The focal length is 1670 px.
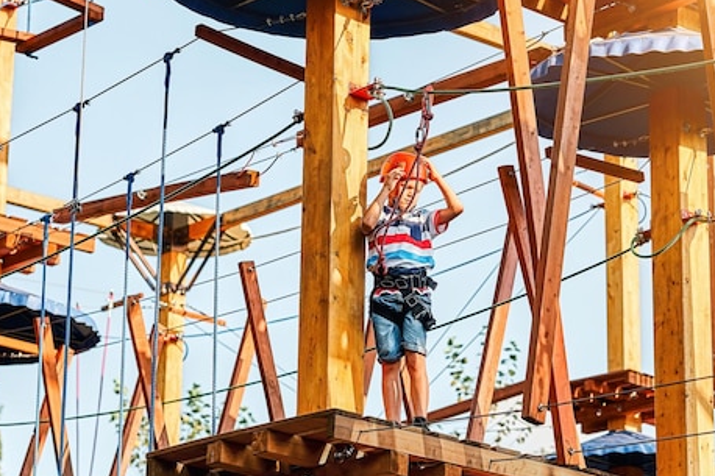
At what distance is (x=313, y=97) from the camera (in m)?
7.98

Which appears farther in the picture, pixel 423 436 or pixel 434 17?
pixel 434 17

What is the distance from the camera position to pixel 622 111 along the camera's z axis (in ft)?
34.3

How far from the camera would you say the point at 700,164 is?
9.56 meters

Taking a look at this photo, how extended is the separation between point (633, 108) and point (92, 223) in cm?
632

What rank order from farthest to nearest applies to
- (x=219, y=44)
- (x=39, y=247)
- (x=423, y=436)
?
1. (x=39, y=247)
2. (x=219, y=44)
3. (x=423, y=436)

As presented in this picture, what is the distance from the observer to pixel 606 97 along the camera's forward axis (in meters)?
10.3

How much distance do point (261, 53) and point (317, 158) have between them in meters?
1.23

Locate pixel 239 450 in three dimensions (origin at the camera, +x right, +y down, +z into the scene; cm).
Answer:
(-52, 93, 733)

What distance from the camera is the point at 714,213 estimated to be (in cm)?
1053

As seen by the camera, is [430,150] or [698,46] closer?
[698,46]

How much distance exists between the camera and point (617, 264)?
13.2 m

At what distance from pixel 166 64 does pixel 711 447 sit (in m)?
3.83

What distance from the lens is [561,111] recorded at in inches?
275

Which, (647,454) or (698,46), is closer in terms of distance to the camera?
(698,46)

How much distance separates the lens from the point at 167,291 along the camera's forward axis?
50.0ft

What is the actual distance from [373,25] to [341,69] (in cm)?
135

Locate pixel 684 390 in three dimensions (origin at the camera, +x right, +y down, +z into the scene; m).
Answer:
(1.76, 0.82, 8.95)

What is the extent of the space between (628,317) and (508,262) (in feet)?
14.8

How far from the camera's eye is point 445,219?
764cm

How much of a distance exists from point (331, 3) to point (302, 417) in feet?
7.11

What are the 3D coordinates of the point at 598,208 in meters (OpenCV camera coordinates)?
(2.04, -0.25, 14.11)

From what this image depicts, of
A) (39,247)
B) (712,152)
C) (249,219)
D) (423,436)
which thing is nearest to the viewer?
(423,436)
